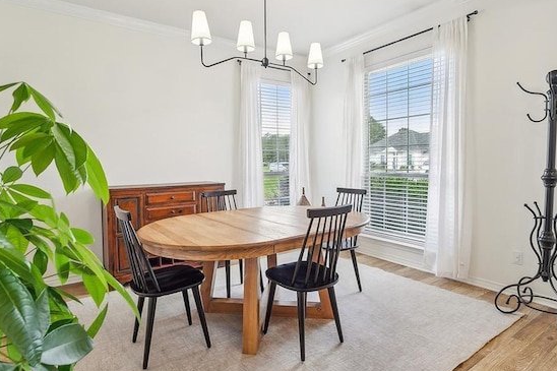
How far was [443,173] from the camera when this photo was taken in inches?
133

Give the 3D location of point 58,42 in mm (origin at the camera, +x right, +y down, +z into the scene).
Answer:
(-2147, -1399, 3267)

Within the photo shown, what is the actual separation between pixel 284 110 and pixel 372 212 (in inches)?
73.1

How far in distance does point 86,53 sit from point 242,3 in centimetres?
166

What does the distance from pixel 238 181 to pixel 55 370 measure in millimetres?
3918

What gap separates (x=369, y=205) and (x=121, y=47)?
3395 mm

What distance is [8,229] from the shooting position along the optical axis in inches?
27.2

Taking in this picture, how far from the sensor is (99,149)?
3.52m

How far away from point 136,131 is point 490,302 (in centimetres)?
375

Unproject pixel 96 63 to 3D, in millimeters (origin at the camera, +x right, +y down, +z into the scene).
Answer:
(-1882, -1259, 3466)

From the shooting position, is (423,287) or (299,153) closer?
(423,287)

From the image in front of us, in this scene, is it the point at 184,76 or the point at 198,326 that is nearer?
the point at 198,326

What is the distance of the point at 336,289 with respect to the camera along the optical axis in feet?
10.4

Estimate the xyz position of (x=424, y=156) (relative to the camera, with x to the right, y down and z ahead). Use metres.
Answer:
(1.57, -0.32, 3.70)

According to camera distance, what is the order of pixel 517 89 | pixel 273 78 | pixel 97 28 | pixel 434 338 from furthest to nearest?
1. pixel 273 78
2. pixel 97 28
3. pixel 517 89
4. pixel 434 338

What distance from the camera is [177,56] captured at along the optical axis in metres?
3.95

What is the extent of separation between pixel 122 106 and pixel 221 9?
57.2 inches

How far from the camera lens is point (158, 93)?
3.84 meters

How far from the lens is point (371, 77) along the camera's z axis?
4211 millimetres

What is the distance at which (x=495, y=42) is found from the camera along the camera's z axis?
3033 mm

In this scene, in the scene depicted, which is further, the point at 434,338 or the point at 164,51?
the point at 164,51

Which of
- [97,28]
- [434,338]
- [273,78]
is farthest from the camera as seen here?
[273,78]

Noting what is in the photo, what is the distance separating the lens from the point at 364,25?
12.9 feet
